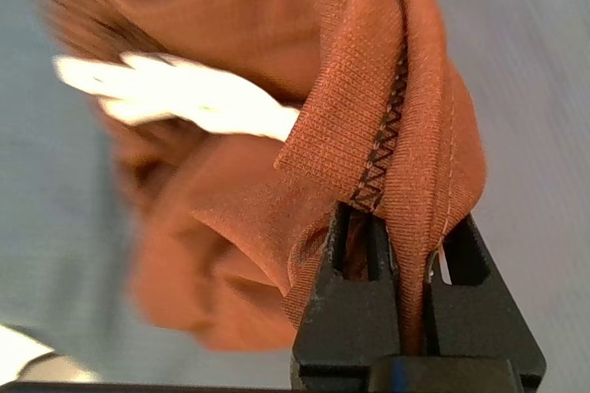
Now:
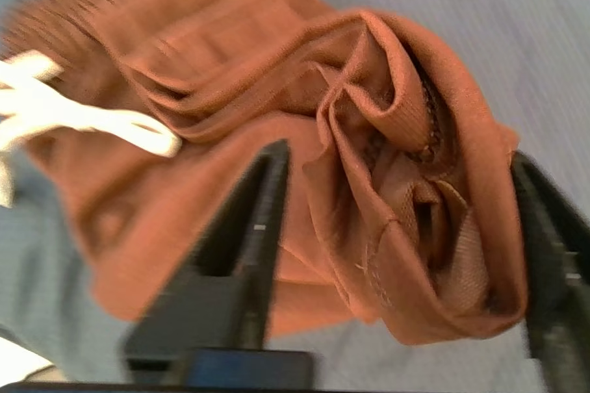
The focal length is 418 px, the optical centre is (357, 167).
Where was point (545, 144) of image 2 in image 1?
[570, 171]
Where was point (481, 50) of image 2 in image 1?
[513, 75]
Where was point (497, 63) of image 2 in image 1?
[528, 88]
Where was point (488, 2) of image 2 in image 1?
[522, 26]
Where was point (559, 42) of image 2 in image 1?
[587, 70]
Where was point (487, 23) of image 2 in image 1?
[520, 47]
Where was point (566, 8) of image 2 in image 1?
out of view
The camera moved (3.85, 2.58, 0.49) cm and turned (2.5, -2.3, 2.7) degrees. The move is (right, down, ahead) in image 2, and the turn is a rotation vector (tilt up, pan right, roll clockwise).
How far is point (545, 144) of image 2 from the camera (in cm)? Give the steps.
Match in image 1: (570, 171)
Lens distortion: small
With the camera's turn undone = (570, 171) rotated by (-2.5, 2.3, -2.7) degrees = (592, 179)
Disparity in x = 592 − 545 = 47 px
Pixels from centre = 592 − 357 = 235 px
Depth = (focal length × move right − pixels from centre × move ahead) / disparity = (418 × 3.85 − 235 × 0.49) / 47 = (1609.3 − 115.15) / 47 = 1494.15 / 47 = 31.8 cm
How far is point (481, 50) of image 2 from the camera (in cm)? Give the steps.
Match in image 1: (513, 75)
Lens distortion: small
With the camera's turn undone = (513, 75) rotated by (-2.5, 2.3, -2.7) degrees = (527, 85)
Disparity in x = 527 − 481 = 46 px
Pixels from centre = 527 − 357 = 170 px
Depth = (focal length × move right − pixels from centre × move ahead) / disparity = (418 × 3.85 − 170 × 0.49) / 46 = (1609.3 − 83.3) / 46 = 1526 / 46 = 33.2 cm
